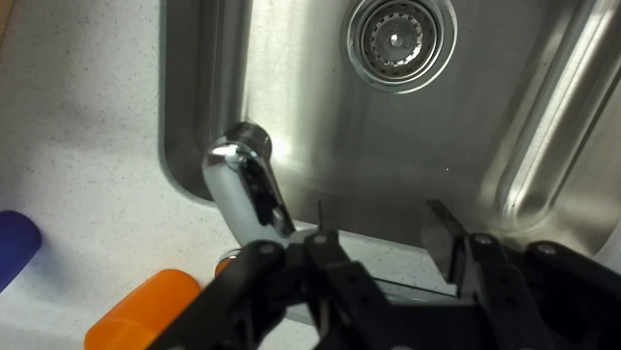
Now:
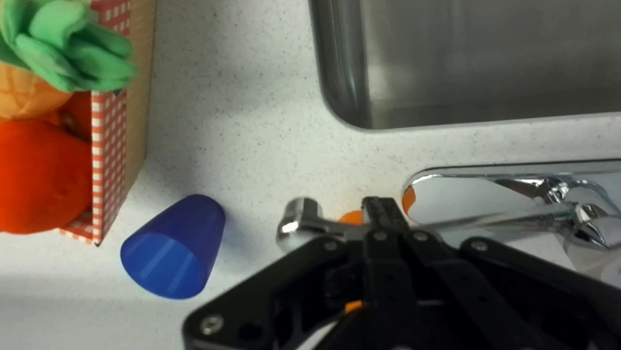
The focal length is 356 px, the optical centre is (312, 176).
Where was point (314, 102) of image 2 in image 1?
[150, 160]
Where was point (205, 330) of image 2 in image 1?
on the gripper
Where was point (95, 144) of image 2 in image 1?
out of view
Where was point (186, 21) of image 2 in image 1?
[36, 48]
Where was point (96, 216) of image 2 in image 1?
out of view
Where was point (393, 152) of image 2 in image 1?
[216, 226]
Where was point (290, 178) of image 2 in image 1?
[116, 222]
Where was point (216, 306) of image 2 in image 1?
on the gripper
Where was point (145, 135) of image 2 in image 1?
out of view
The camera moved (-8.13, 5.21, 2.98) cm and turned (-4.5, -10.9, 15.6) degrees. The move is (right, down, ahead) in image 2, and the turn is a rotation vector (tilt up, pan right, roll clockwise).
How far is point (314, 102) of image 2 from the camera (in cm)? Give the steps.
Match in image 1: (150, 160)
Lens distortion: small
Without the rotation = (150, 160) rotated by (4.5, 10.9, -15.6) degrees = (223, 167)
Parallax in x = 223 - 314 = -91 px
Pixels from centre = 223 - 312 = -89 px
Depth = (focal length * move right - pixels from centre * move ahead) / parallax = (356 * (-8.13) - (-89) * 2.98) / (-91) = (-2894.28 - (-265.22)) / (-91) = -2629.06 / (-91) = 28.9 cm
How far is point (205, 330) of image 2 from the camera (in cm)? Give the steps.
Match in image 1: it moves with the camera, so can't triangulate
Depth by eye ≈ 8.4 cm
